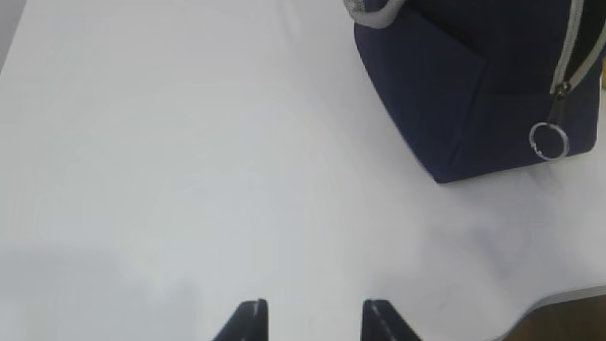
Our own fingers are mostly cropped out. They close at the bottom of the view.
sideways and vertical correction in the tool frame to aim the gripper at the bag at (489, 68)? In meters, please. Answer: Aligning the claw with the bag at (489, 68) in gripper coordinates takes 0.117 meters to the right and 0.038 meters up.
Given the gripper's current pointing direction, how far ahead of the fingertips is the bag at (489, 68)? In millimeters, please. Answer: The axial distance from the jaws to the bag at (489, 68) is 240 millimeters.
